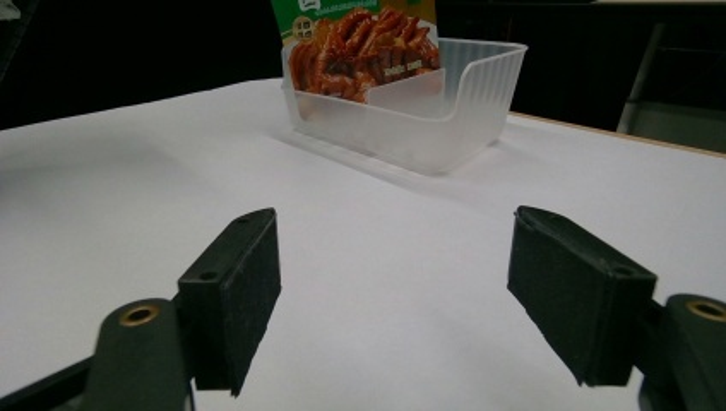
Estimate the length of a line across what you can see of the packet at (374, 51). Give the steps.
True span ≈ 15.2 cm
Edges: (291, 51), (437, 51)
Span in pixels = 437 - 291 = 146 px
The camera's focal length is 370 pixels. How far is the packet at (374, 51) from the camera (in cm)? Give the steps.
Depth = focal length · true span / span in pixels = 370 · 15.2 / 146 = 38.5 cm
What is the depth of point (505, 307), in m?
0.20
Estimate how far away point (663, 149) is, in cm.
36.0
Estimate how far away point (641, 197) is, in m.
0.29
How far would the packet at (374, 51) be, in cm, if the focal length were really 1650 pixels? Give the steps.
Depth = focal length · true span / span in pixels = 1650 · 15.2 / 146 = 171.8 cm
